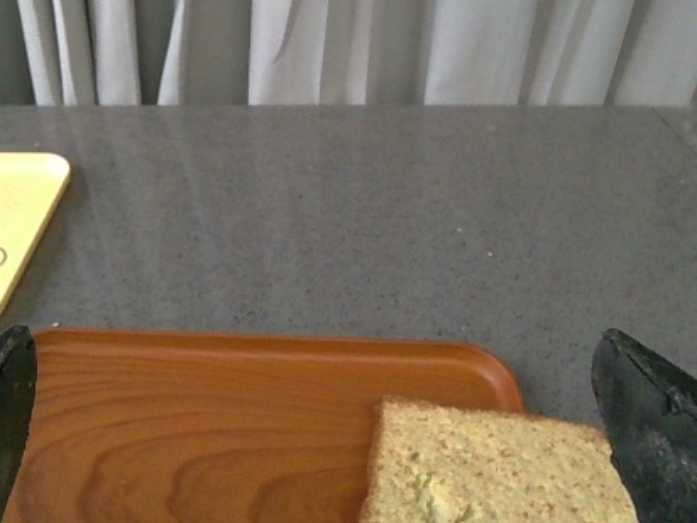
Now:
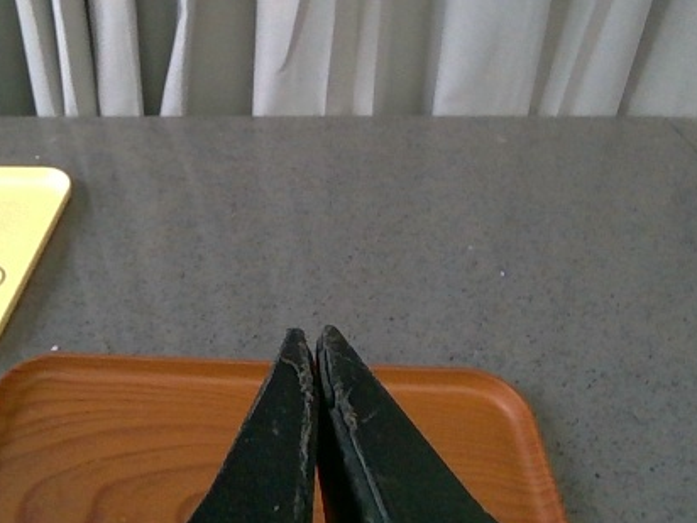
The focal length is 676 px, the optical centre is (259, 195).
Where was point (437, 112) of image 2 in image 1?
[428, 101]
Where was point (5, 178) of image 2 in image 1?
[6, 164]
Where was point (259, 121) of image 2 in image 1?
[254, 109]
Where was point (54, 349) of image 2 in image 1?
[55, 325]
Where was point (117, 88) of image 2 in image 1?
[115, 78]
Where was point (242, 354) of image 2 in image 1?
[237, 329]
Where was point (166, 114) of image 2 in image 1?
[163, 103]
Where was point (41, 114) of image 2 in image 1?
[40, 103]
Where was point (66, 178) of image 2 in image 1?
[66, 163]
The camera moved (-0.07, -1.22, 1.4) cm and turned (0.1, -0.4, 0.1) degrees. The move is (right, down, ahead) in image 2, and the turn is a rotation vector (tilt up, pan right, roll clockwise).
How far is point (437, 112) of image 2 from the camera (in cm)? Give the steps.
Same point in image 1: (428, 101)
Lens distortion: small
With the camera's turn undone = (428, 101) rotated by (-0.1, 0.4, -0.1) degrees = (433, 102)
Parallax in y = 102 - 112 = -10 px
Pixels from centre = 102 - 195 = -93 px
Depth = (focal length * move down - pixels from centre * move ahead) / parallax = (676 * (-1.22) - (-93) * 1.4) / (-10) = (-824.72 - (-130.2)) / (-10) = -694.52 / (-10) = 69.5 cm
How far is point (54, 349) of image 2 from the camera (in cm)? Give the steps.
Same point in image 1: (55, 325)
Lens distortion: small
With the camera's turn undone = (55, 325) rotated by (-0.1, 0.4, -0.1) degrees = (60, 326)
Parallax in y = 326 - 349 = -23 px
Pixels from centre = 326 - 195 = 131 px
Depth = (focal length * move down - pixels from centre * move ahead) / parallax = (676 * (-1.22) - 131 * 1.4) / (-23) = (-824.72 - 183.4) / (-23) = -1008.12 / (-23) = 43.8 cm
